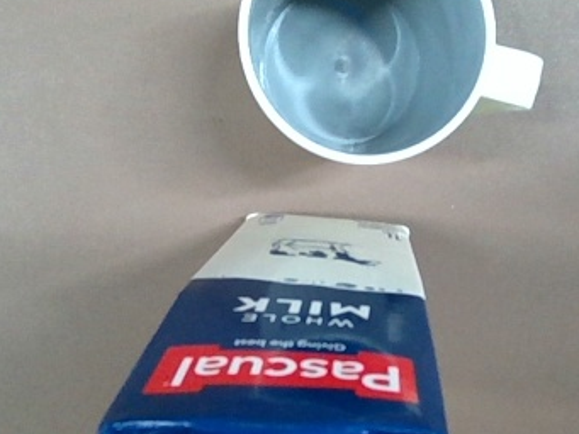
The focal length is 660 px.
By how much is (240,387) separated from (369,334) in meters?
0.04

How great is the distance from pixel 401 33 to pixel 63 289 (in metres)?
0.20

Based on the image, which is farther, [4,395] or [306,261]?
[4,395]

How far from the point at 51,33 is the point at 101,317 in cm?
13.1

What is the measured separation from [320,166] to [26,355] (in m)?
0.17

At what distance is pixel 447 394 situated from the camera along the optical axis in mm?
323

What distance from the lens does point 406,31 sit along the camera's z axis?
0.970 feet

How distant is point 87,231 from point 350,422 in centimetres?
22.7

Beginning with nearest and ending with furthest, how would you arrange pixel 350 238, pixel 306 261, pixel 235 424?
pixel 235 424
pixel 306 261
pixel 350 238

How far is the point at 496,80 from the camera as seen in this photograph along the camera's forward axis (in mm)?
227

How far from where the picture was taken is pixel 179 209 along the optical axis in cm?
31.4

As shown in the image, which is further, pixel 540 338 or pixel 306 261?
pixel 540 338

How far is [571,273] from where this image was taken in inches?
12.48

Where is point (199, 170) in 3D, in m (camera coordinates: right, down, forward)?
(-0.041, -0.021, 0.312)

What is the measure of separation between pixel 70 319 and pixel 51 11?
0.14 metres

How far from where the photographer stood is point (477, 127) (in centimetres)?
31.0

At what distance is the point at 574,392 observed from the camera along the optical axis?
1.062ft

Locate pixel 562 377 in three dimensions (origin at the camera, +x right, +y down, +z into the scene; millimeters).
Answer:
(140, 82, 323)

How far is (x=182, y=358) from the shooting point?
0.14 metres

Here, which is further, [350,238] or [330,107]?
[330,107]

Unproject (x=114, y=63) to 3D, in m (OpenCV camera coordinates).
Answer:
(-0.078, -0.068, 0.306)

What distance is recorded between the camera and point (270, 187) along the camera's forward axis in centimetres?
31.2

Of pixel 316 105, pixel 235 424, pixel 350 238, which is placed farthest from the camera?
pixel 316 105
